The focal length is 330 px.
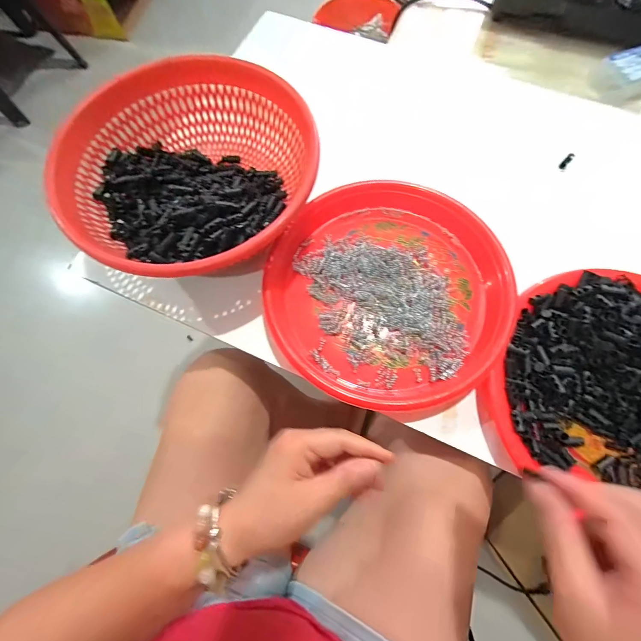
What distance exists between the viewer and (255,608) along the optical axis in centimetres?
31.1

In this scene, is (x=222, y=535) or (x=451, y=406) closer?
(x=222, y=535)

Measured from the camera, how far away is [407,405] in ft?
1.006

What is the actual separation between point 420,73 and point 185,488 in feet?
2.380

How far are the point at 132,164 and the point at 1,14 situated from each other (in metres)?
1.719

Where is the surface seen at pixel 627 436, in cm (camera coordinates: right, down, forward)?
(27.8, 10.5, 29.5)

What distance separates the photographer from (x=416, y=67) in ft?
1.833

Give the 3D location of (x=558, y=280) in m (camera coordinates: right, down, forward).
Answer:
(0.246, -0.041, 0.337)

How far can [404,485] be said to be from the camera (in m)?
0.355

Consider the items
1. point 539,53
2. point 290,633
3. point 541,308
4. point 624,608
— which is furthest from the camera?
point 539,53

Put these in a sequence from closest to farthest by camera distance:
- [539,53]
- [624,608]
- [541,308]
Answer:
[624,608] < [541,308] < [539,53]

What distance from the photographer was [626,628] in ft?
0.545

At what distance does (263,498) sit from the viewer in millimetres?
223

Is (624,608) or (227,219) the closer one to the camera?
(624,608)

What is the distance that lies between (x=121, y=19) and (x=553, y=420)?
6.203 feet

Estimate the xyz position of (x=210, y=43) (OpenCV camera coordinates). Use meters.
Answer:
(-0.514, -1.291, 1.521)

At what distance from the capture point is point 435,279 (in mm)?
358

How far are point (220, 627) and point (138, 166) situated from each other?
46.2 centimetres

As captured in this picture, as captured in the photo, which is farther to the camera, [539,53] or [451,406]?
[539,53]

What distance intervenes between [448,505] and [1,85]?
6.863ft

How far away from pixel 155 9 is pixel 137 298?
1.685 meters

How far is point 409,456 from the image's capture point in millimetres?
363

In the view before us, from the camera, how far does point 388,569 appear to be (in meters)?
0.330
